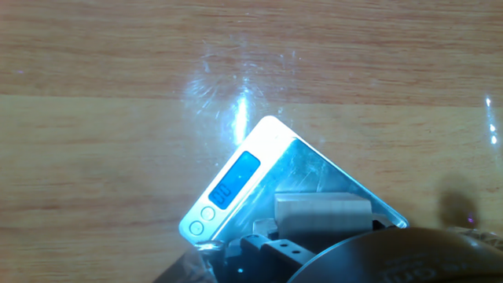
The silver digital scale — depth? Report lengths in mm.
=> 249 mm.
